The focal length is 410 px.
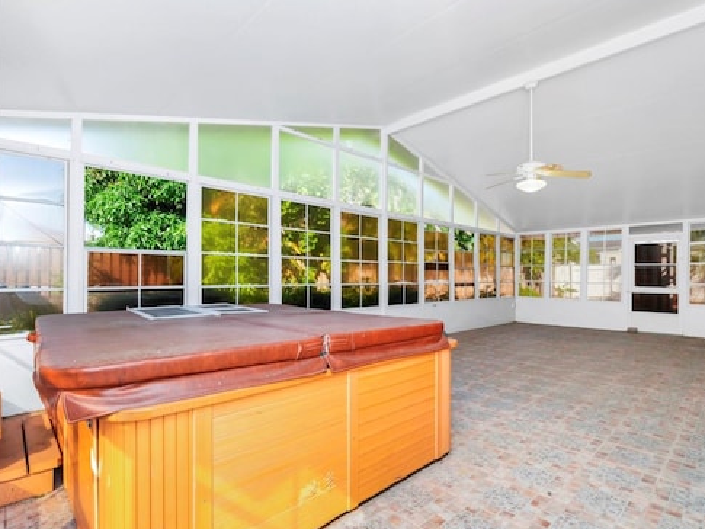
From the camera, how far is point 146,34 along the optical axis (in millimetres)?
3005

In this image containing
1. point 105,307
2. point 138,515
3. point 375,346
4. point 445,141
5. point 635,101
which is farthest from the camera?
point 445,141

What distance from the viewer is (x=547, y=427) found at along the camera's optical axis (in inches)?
134

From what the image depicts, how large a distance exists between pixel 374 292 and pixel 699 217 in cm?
698

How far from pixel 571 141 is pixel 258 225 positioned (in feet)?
16.3

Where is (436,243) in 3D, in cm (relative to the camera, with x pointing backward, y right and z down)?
(-847, 175, -43)

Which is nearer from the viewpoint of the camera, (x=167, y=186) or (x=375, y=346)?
(x=375, y=346)

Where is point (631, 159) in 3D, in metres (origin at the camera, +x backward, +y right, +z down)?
(-6.59, 4.50, -1.69)

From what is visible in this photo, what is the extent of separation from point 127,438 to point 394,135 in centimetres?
696

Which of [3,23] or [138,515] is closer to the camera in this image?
[138,515]

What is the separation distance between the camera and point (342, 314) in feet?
11.6

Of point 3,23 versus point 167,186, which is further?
point 167,186

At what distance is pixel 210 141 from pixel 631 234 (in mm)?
9136

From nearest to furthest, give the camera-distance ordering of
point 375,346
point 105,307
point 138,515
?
1. point 138,515
2. point 375,346
3. point 105,307

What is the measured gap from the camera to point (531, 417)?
3.64m

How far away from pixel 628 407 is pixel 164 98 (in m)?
5.53

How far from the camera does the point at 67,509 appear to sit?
227 cm

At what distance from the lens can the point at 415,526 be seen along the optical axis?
207 cm

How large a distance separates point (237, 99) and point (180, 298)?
2.37 meters

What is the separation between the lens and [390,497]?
2.34m

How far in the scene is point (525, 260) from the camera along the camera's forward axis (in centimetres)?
1097

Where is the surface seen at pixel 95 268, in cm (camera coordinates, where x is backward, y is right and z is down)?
(-416, -262, 4)

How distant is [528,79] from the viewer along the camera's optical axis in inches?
197
